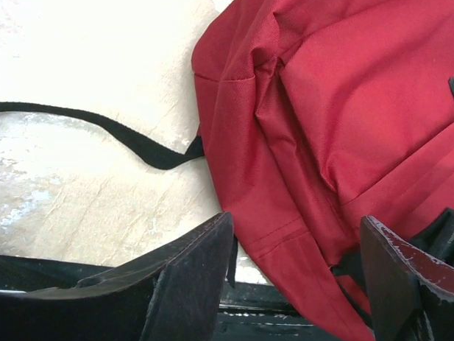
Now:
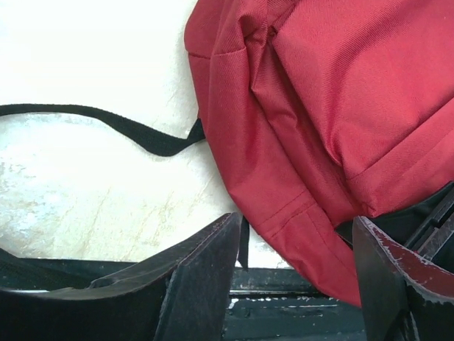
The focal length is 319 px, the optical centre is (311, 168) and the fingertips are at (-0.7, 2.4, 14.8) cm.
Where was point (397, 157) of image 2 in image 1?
[388, 185]
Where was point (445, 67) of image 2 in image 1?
[433, 104]
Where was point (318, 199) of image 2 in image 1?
[311, 224]
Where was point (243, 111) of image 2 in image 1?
[245, 135]
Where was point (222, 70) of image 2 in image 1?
[230, 95]
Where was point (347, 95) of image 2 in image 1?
[344, 126]
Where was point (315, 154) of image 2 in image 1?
[311, 180]
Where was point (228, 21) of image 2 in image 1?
[240, 51]
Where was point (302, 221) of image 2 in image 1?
[292, 246]
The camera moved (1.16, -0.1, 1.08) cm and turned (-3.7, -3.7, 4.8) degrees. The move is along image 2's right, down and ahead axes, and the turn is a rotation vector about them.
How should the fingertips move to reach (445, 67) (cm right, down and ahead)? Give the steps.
Match in image 1: (433, 104)
Lens distortion: small
Corrected for the turn = (433, 104) rotated by (3.7, 3.7, -4.8) degrees = (452, 69)
Disparity in x = 452 − 445 = 7 px, too small to triangulate
Estimated depth ≈ 30.8 cm
Right of the camera ≈ 13.1 cm
Down from the camera ≈ -9.8 cm
Offset = (right, down, depth) − fingertips = (13.1, -9.8, 30.8) − (-0.7, 2.4, 14.8) = (13.8, -12.2, 16.0) cm
Would the fingertips close on that exact spot? no
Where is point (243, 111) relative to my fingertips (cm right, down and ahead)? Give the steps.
Match in image 1: (245, 135)
Lens distortion: small
Corrected for the turn = (245, 135) rotated by (3.7, 3.7, -4.8) degrees = (262, 119)
Disparity in x = 262 − 243 = 19 px
Pixels from centre = 262 − 311 = -49 px
Depth = (focal length × move right − pixels from centre × move ahead) / disparity = (319 × 1.16 − (-49) × 1.08) / 19 = (370.04 − (-52.92)) / 19 = 422.96 / 19 = 22.3 cm
Right of the camera = (x − centre x) × depth / focal length = (243 − 311) × 22.3 / 319 = -4.8 cm
Down from the camera = (y − centre y) × depth / focal length = (111 − 168) × 22.3 / 319 = -4.0 cm
Offset = (right, down, depth) − fingertips = (-4.8, -4.0, 22.3) − (-0.7, 2.4, 14.8) = (-4.1, -6.4, 7.5) cm
Would the fingertips close on that exact spot? no
